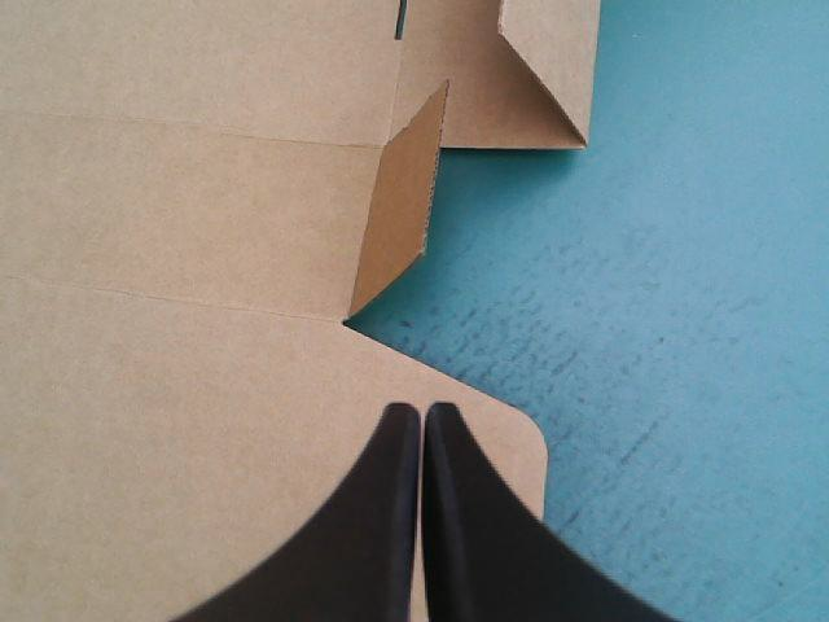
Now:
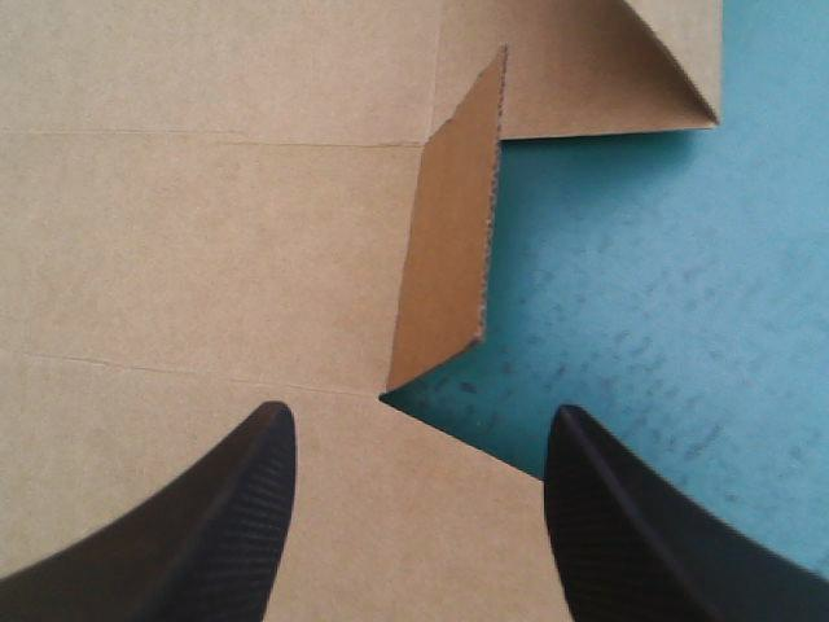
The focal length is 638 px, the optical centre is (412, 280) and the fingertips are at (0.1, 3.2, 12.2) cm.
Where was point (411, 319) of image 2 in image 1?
[369, 264]
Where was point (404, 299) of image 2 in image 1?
[364, 254]
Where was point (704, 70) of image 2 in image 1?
[576, 109]
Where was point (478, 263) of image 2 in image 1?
[423, 211]
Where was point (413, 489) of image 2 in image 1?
[363, 386]
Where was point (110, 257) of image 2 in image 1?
[130, 215]
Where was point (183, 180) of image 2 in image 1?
[192, 160]
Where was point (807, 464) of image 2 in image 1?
[632, 377]
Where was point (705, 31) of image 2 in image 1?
[578, 82]
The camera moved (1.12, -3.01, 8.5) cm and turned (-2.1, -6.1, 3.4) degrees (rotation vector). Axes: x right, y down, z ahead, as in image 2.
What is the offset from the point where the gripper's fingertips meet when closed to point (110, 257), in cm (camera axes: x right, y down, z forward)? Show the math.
Match in image 1: (130, 215)
Lens distortion: small
With the camera's turn undone = (130, 215) rotated by (2.1, 6.1, -3.4) degrees = (203, 209)
Parallax in x = 203 - 110 = 93 px
Pixels from centre = 203 - 412 = -209 px
Depth = (focal length · move right - pixels from centre · move ahead) / parallax = (638 · 1.12 - (-209) · 8.5) / 93 = (714.56 - (-1776.5)) / 93 = 2491.06 / 93 = 26.8 cm
Right of the camera = (x - centre x) · depth / focal length = (110 - 412) · 26.8 / 638 = -12.7 cm
Down from the camera = (y - centre y) · depth / focal length = (257 - 280) · 26.8 / 638 = -1.0 cm
From the fingertips = (right, down, depth) - fingertips = (-12.7, -1.0, 26.8) - (0.1, 3.2, 12.2) = (-12.8, -4.2, 14.6) cm
Between the fingers? no
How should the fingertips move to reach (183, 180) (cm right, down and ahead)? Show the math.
Match in image 1: (192, 160)
Lens distortion: small
With the camera's turn undone = (192, 160) rotated by (2.1, 6.1, -3.4) degrees = (257, 151)
Parallax in x = 257 - 183 = 74 px
Pixels from centre = 257 - 412 = -155 px
Depth = (focal length · move right - pixels from centre · move ahead) / parallax = (638 · 1.12 - (-155) · 8.5) / 74 = (714.56 - (-1317.5)) / 74 = 2032.06 / 74 = 27.5 cm
Right of the camera = (x - centre x) · depth / focal length = (183 - 412) · 27.5 / 638 = -9.9 cm
Down from the camera = (y - centre y) · depth / focal length = (180 - 280) · 27.5 / 638 = -4.3 cm
From the fingertips = (right, down, depth) - fingertips = (-9.9, -4.3, 27.5) - (0.1, 3.2, 12.2) = (-10.0, -7.5, 15.3) cm
Between the fingers? no
